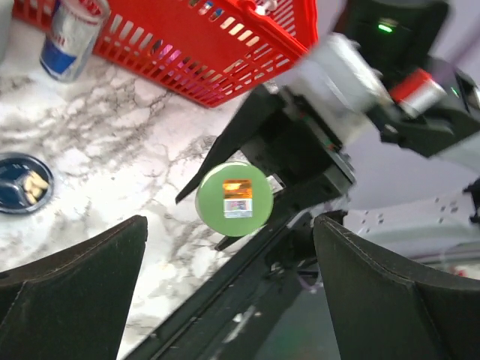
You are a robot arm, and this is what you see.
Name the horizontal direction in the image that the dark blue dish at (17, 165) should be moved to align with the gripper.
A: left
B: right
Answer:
B
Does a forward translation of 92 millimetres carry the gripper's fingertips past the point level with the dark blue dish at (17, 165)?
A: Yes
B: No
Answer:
B
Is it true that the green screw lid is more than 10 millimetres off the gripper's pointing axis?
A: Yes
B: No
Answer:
A
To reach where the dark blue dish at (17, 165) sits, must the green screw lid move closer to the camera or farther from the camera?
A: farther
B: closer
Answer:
A
